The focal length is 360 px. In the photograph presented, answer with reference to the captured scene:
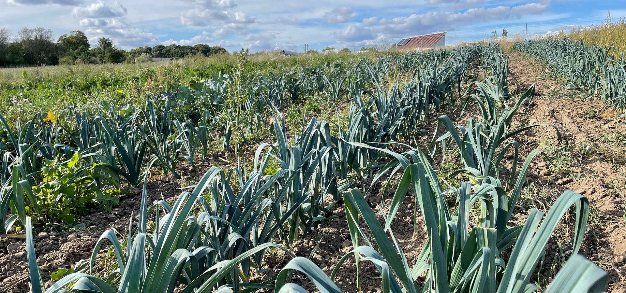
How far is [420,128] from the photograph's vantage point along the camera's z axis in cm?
402

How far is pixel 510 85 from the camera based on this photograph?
689 cm

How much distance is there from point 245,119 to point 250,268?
2.53 meters

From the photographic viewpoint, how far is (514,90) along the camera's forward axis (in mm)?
6086

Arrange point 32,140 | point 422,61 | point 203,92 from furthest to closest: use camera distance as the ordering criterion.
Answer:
point 422,61
point 203,92
point 32,140

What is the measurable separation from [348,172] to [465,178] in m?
0.84

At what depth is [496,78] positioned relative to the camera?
4.59 m

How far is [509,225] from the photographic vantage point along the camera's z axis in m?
2.06

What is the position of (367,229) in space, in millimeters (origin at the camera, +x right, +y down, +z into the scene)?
(319, 484, 2105)

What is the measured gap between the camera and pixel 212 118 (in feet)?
16.0

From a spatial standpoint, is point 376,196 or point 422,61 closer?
point 376,196

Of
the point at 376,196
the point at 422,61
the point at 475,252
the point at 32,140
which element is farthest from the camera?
the point at 422,61

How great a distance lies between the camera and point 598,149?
2.94 m

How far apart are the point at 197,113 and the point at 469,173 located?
415 centimetres

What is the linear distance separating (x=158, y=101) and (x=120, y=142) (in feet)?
7.50

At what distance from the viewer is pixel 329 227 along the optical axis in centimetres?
213

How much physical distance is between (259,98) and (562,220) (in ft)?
12.8

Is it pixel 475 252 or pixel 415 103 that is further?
pixel 415 103

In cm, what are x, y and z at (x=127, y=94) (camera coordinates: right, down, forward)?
(-332, -93, 649)

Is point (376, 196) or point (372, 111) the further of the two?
point (372, 111)

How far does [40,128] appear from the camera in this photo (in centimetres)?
406

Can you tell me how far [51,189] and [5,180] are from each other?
0.37 m

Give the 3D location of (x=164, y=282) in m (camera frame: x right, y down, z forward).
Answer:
(-0.44, 0.40, 1.07)
